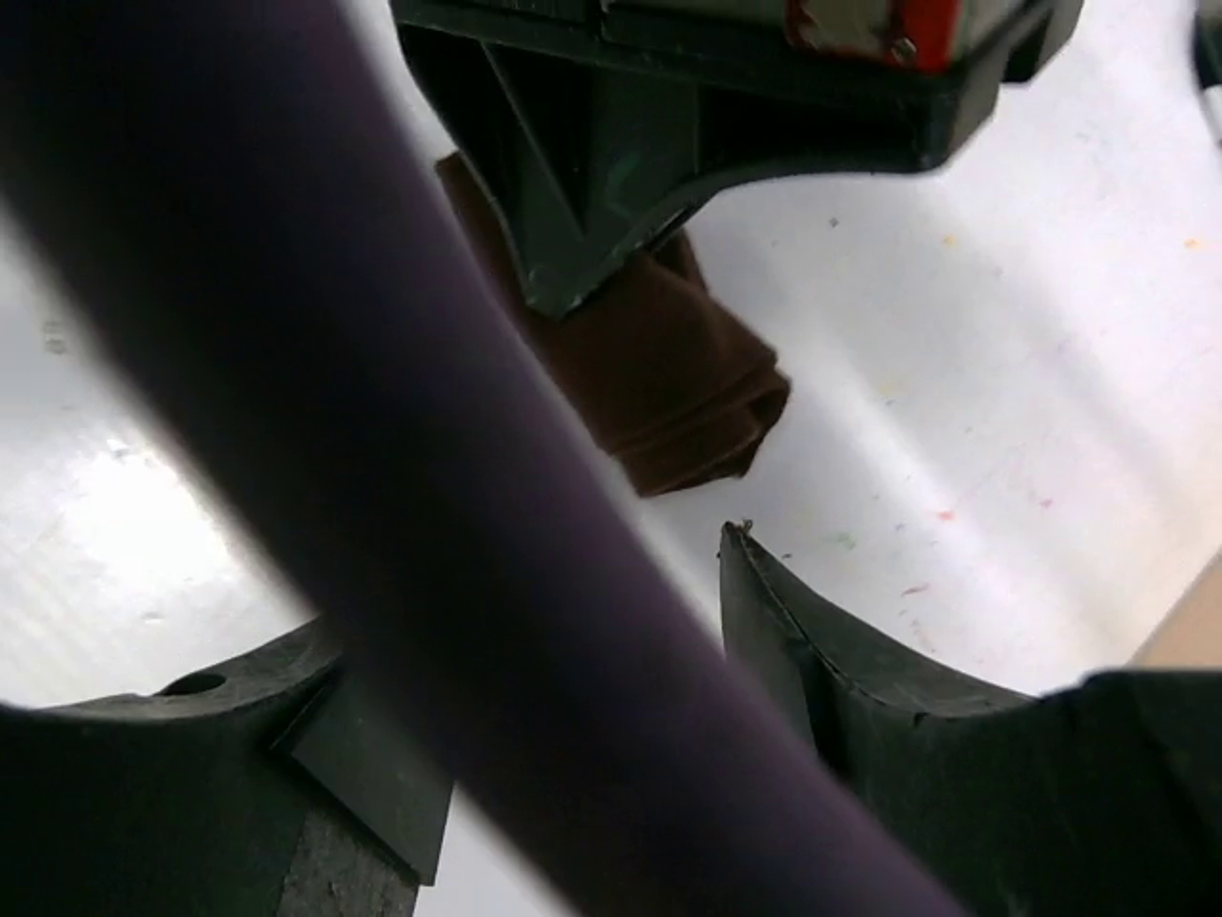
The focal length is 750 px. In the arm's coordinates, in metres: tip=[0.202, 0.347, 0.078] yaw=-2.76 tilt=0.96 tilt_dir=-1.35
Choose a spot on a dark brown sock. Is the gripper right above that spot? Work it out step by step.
Dark brown sock: at (676, 390)
Spot straight below the gripper: (558, 535)
Gap right in the picture ~ 0.024 m
Gap up in the picture ~ 0.037 m
Picture right, in the arm's axes = (cos(yaw), sin(yaw)) = (cos(-2.76), sin(-2.76)) = (-0.928, -0.372)
Picture up, in the arm's axes = (-sin(yaw), cos(yaw)) = (0.372, -0.928)
Move = gap right * picture right + gap up * picture up = 0.024 * (-0.928, -0.372) + 0.037 * (0.372, -0.928) = (-0.009, -0.043) m
New position = tip + move = (0.202, 0.347) + (-0.009, -0.043) = (0.193, 0.304) m
Length of the move = sqrt((-0.009)**2 + (-0.043)**2) = 0.044 m
Lined up (within 0.02 m)? 0.044 >= 0.02, so no
